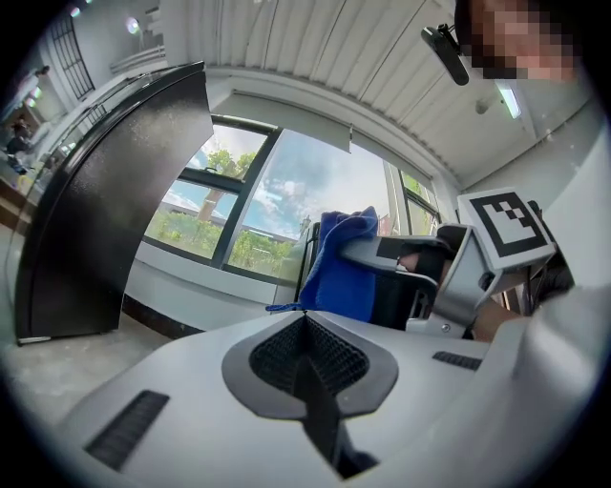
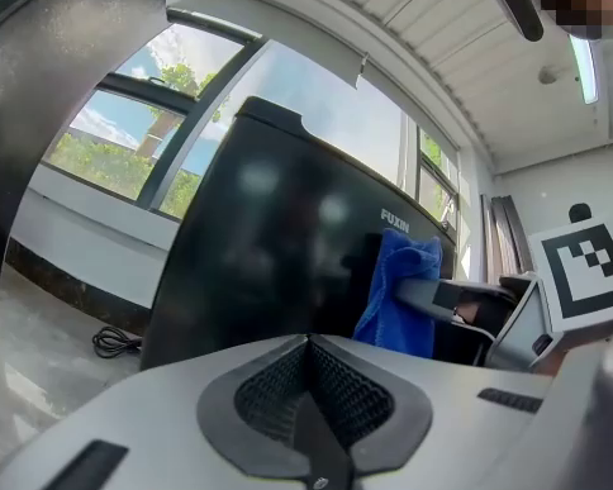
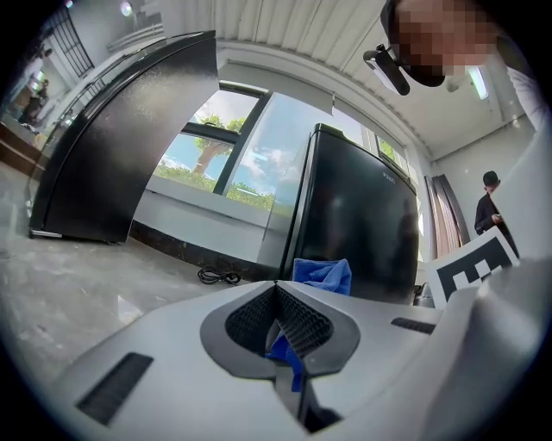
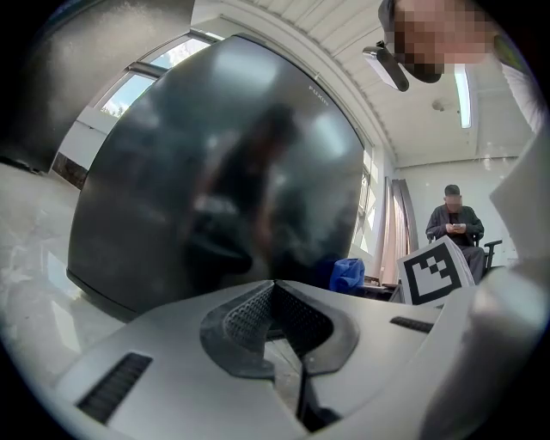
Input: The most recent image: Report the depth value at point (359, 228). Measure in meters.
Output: 1.93
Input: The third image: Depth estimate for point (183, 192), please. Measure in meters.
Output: 0.63
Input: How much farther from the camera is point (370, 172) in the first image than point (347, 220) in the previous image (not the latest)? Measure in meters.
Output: 1.40
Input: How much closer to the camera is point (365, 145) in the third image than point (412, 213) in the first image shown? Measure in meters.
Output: 0.24
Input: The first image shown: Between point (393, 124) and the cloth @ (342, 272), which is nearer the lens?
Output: cloth @ (342, 272)
